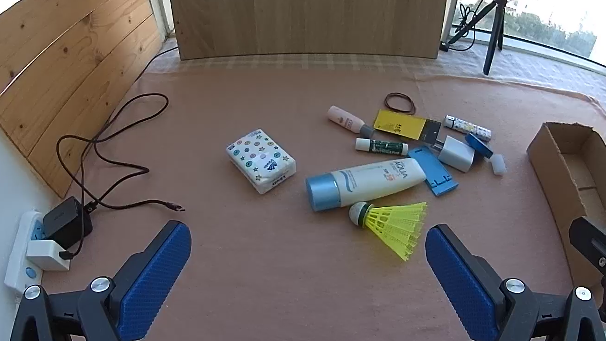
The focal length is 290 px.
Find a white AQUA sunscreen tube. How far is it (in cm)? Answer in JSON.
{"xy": [375, 180], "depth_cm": 31.1}
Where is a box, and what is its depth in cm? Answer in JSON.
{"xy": [265, 163], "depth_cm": 32.6}
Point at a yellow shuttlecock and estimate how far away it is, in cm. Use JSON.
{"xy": [396, 226], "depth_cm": 25.8}
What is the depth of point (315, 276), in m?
0.26
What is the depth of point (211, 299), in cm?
24.0
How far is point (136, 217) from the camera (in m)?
0.30
